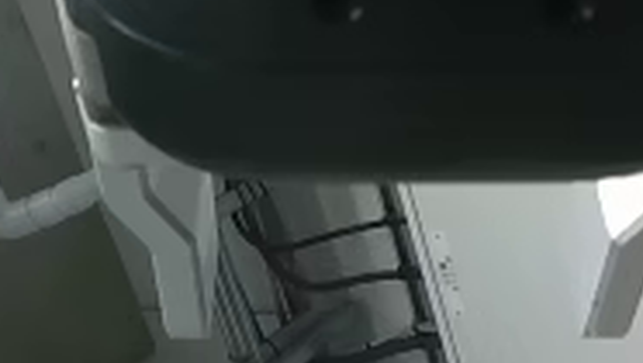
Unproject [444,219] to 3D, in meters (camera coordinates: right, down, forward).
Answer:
(0.198, 0.061, 1.692)

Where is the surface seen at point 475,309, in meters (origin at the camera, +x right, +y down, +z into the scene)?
(0.255, 0.212, 1.728)

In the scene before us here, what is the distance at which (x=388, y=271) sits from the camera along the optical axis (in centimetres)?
208.3

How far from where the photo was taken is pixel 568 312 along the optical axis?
5.326ft

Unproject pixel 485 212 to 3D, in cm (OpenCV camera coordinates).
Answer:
(25.7, 4.9, 164.1)

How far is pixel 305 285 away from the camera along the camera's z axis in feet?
6.94

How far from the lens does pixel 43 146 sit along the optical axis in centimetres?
252.3

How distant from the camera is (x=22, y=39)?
2.51 meters

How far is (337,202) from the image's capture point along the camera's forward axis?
2096mm

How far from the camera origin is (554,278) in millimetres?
1614

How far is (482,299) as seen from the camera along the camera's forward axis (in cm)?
171.0

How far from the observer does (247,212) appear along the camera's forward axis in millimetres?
2038
